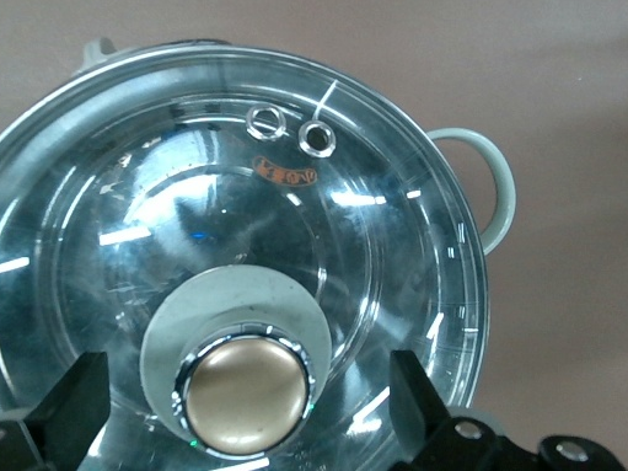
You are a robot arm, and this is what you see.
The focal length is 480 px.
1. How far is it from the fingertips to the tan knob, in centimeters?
1.2 cm
